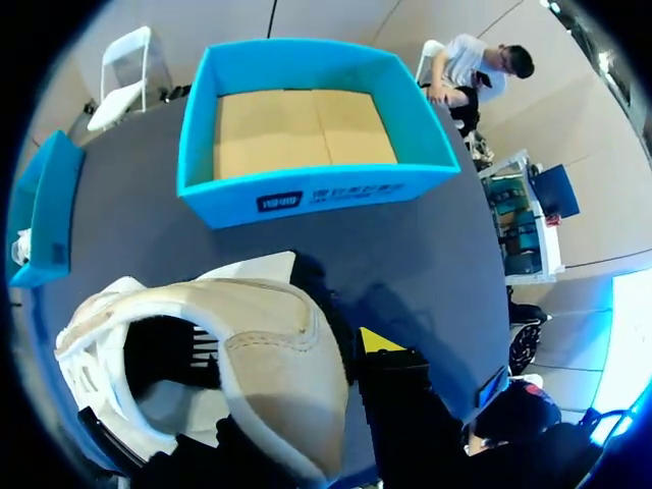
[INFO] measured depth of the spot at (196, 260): 27.3 cm.
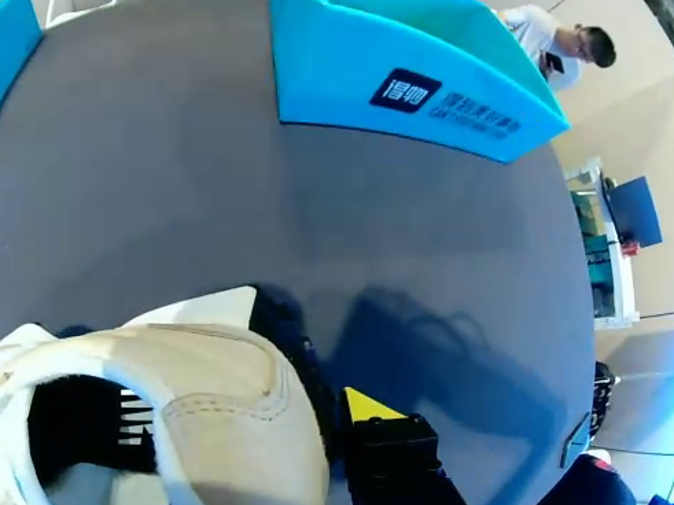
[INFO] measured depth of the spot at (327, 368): 22.7 cm.
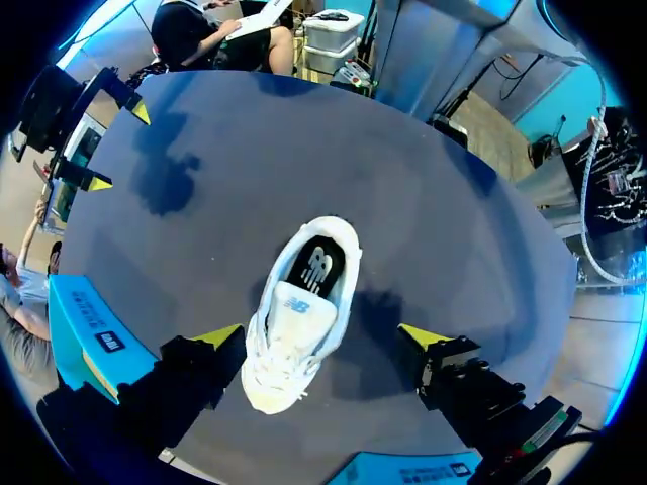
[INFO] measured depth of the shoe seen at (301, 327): 20.9 cm.
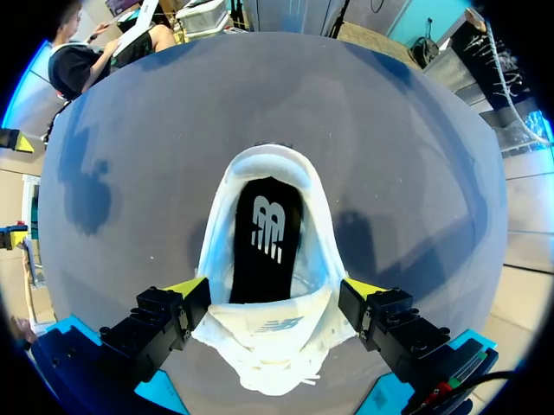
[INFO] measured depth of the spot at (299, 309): 9.4 cm.
